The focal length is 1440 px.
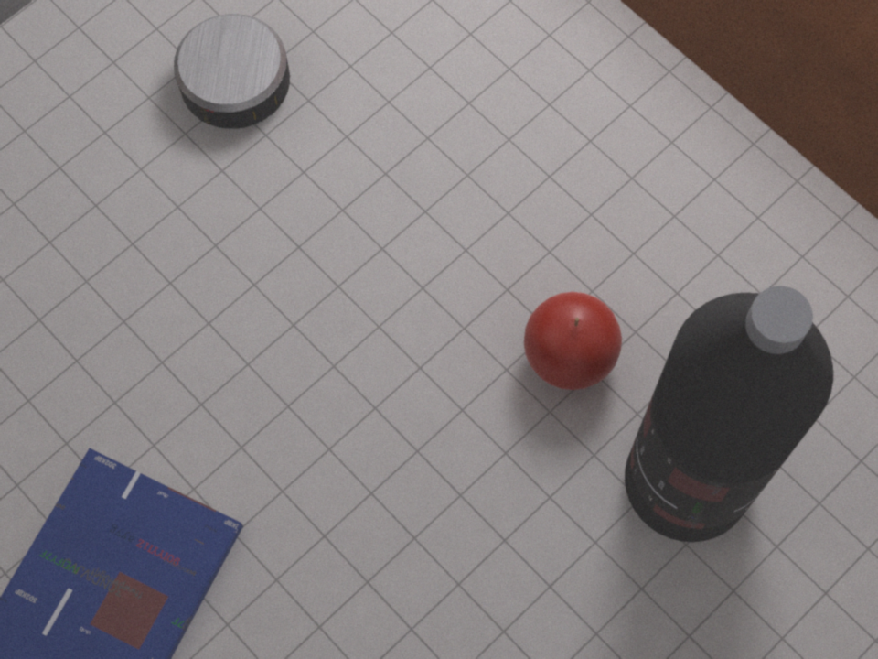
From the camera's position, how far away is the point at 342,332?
1041 millimetres

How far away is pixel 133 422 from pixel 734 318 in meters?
0.47

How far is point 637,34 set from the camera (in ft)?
3.70

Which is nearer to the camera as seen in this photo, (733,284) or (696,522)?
(696,522)

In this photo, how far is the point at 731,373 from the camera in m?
0.74

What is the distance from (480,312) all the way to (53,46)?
0.40 metres

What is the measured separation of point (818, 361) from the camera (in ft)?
2.47

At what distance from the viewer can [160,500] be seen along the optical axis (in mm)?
986

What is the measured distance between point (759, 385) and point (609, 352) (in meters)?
0.25

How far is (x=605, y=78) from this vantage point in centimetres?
111.3

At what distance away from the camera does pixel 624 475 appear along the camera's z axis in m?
1.00

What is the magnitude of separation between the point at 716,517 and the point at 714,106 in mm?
346

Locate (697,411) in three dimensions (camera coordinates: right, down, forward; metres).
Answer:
(0.137, 0.044, 0.768)

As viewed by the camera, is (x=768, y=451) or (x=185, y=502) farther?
(x=185, y=502)

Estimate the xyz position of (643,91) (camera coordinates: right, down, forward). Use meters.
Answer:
(0.157, -0.183, 1.109)

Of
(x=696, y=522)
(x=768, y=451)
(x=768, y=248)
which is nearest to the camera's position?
(x=768, y=451)

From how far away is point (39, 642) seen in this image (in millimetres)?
953
